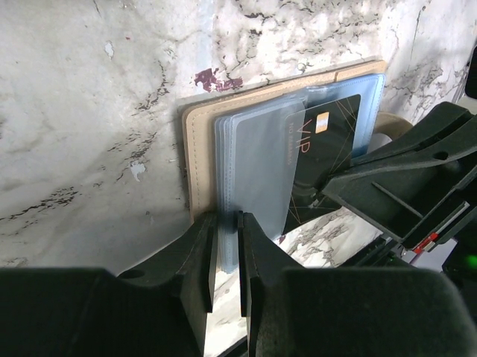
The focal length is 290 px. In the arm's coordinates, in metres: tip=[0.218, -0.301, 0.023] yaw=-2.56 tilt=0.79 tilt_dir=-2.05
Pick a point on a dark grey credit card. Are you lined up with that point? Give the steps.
Dark grey credit card: at (320, 156)
Spot straight below the gripper: (227, 219)
Offset right in the picture: about 0.064 m
Offset up in the picture: about 0.018 m
Picture right, in the arm's axes = (cos(yaw), sin(yaw)) = (cos(-2.56), sin(-2.56)) = (-0.836, -0.549)
Picture up, in the arm's axes = (-sin(yaw), cos(yaw)) = (0.549, -0.836)
Move = offset right * picture right + offset up * picture up = 0.064 * (-0.836, -0.549) + 0.018 * (0.549, -0.836) = (-0.044, -0.050) m
Target = tip + move = (0.218, -0.301) + (-0.044, -0.050) = (0.174, -0.351) m
Distance to move = sqrt((-0.044)^2 + (-0.050)^2) = 0.067 m
Lined up (within 0.02 m)? 0.067 >= 0.02, so no
